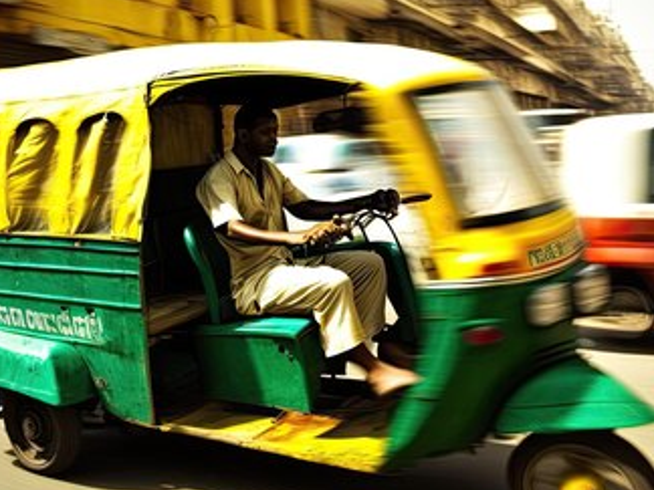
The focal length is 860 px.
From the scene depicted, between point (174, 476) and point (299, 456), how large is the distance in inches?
44.5

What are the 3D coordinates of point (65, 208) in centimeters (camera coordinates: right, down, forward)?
(-136, -19, 450)

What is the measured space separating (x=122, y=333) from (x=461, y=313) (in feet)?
5.81

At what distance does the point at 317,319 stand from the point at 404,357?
1.93ft

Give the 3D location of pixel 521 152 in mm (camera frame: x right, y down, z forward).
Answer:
(894, -427, 3981)

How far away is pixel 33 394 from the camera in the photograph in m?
4.49

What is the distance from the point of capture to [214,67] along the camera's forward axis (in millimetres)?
3994

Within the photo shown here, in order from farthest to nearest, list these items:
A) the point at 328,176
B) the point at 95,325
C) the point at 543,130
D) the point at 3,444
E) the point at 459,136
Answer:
the point at 543,130 > the point at 328,176 > the point at 3,444 > the point at 95,325 > the point at 459,136

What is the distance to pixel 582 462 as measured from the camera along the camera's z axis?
3.54 metres

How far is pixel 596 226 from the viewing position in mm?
7319

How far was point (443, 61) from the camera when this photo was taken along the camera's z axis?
153 inches

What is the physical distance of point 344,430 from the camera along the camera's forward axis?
4.02 metres

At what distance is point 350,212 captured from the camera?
172 inches

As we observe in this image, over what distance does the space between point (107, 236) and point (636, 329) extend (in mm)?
4898

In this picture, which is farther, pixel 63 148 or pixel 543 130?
pixel 543 130

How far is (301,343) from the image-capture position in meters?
4.01

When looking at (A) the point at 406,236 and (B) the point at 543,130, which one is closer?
(A) the point at 406,236

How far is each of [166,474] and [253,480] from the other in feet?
1.68

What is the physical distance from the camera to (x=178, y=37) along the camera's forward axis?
20063mm

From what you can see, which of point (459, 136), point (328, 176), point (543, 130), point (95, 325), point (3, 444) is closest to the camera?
point (459, 136)

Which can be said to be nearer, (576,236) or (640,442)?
(576,236)

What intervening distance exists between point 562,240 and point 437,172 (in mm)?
717

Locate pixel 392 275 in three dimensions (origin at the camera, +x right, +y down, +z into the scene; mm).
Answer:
(349, 161, 4616)
